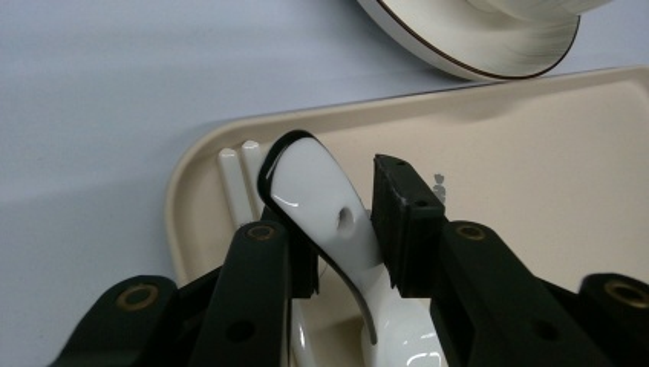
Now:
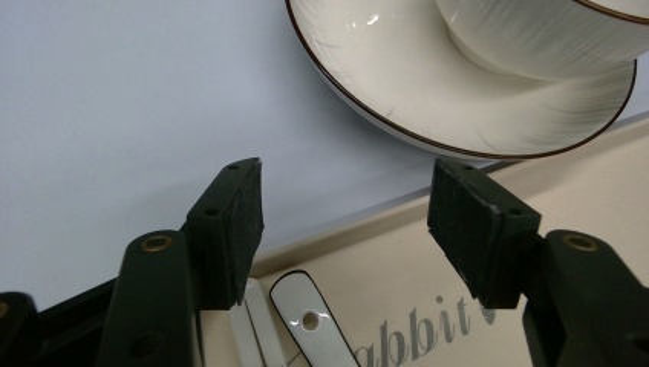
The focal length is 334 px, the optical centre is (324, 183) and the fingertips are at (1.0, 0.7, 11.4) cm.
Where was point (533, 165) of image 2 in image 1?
[490, 92]
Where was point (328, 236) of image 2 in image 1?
[321, 113]
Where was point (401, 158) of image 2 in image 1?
[389, 64]
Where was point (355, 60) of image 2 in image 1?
out of view
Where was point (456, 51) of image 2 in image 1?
out of view
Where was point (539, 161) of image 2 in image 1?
[494, 89]
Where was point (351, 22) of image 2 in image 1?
out of view
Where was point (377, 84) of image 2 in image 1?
out of view
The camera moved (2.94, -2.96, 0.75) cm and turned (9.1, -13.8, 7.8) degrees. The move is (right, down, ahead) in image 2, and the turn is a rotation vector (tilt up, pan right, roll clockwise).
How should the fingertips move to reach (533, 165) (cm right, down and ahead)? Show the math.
Same point in image 1: (490, 92)
Lens distortion: small
Corrected for the turn = (490, 92) rotated by (-9.1, 13.8, -7.8) degrees = (584, 107)
Shift in y = 107 - 165 = -58 px
Pixels from centre = 107 - 183 = -76 px
Depth = (focal length * move down - pixels from centre * move ahead) / shift = (334 * (-2.96) - (-76) * 0.75) / (-58) = (-988.64 - (-57)) / (-58) = -931.64 / (-58) = 16.1 cm
Right of the camera = (x - centre x) * depth / focal length = (533 - 324) * 16.1 / 334 = 10.1 cm
Down from the camera = (y - centre y) * depth / focal length = (165 - 183) * 16.1 / 334 = -0.9 cm
From the fingertips = (right, down, depth) - fingertips = (10.1, -0.9, 16.1) - (1.0, 0.7, 11.4) = (9.1, -1.6, 4.7) cm
Between the fingers? no
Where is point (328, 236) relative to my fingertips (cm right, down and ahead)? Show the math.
Same point in image 1: (321, 113)
Lens distortion: small
Corrected for the turn = (321, 113) rotated by (-9.1, 13.8, -7.8) degrees = (396, 162)
Shift in y = 162 - 236 = -74 px
Pixels from centre = 162 - 183 = -21 px
Depth = (focal length * move down - pixels from centre * move ahead) / shift = (334 * (-2.96) - (-21) * 0.75) / (-74) = (-988.64 - (-15.75)) / (-74) = -972.89 / (-74) = 13.1 cm
Right of the camera = (x - centre x) * depth / focal length = (328 - 324) * 13.1 / 334 = 0.2 cm
Down from the camera = (y - centre y) * depth / focal length = (236 - 183) * 13.1 / 334 = 2.1 cm
From the fingertips = (right, down, depth) - fingertips = (0.2, 2.1, 13.1) - (1.0, 0.7, 11.4) = (-0.8, 1.4, 1.7) cm
Between the fingers? maybe
